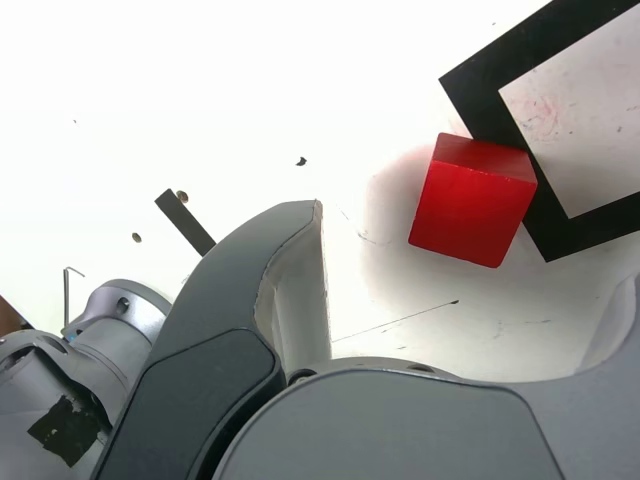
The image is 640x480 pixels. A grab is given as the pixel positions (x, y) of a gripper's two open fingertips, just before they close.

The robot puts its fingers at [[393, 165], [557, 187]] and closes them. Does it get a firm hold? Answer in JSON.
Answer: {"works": true}

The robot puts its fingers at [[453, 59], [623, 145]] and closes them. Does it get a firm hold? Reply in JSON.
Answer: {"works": false, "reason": "misses"}

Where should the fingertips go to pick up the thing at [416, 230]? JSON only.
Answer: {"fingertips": [[401, 173], [538, 205]]}

